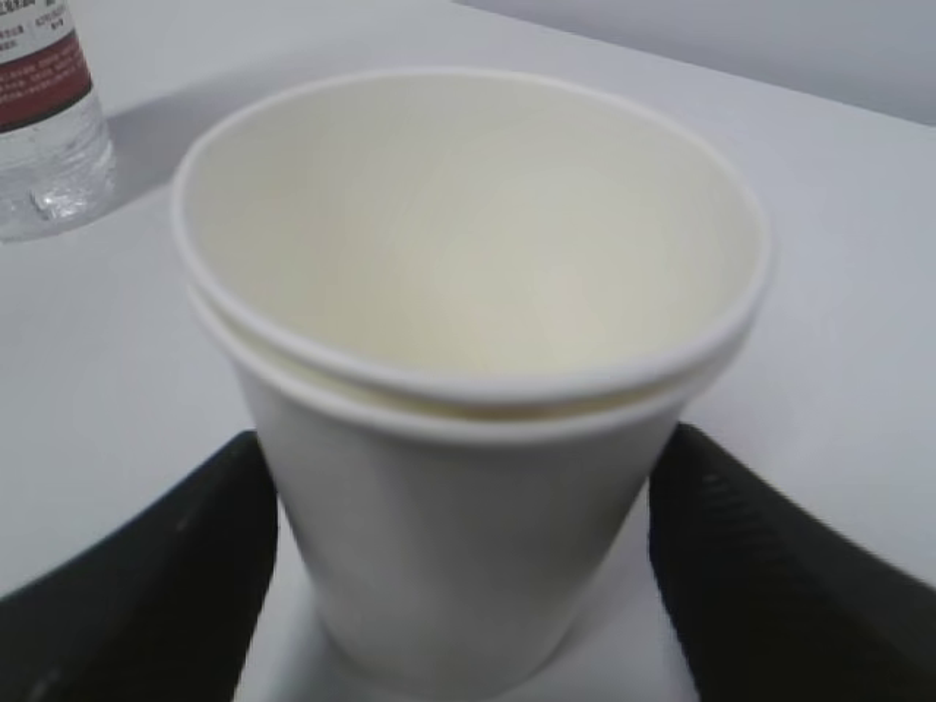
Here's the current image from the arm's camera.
Prompt: If the image were displayed upside down on a monitor, which of the off-white cup @ (473, 281) or the bottle @ (56, 152) would a viewer see further down the screen?
A) the off-white cup
B) the bottle
Response: B

Prompt: If a robot misplaced the off-white cup @ (473, 281) onto the bottle @ (56, 152)'s location, which direction in the image fixes it, left or right?
A) right
B) left
Response: A

Prompt: Packing a shelf left to right in the order shown in the photo, does the bottle @ (56, 152) go in after or before the off-white cup @ (473, 281)?
A) before
B) after
Response: A

Prompt: Stretching a string straight from the camera to each, which of the bottle @ (56, 152) or the off-white cup @ (473, 281) needs more string?
A) the off-white cup
B) the bottle
Response: B

Prompt: Sweeping a ruler's edge top-to-bottom across the picture, which object does it meet first, the off-white cup @ (473, 281) or the bottle @ (56, 152)?
A) the off-white cup
B) the bottle
Response: B

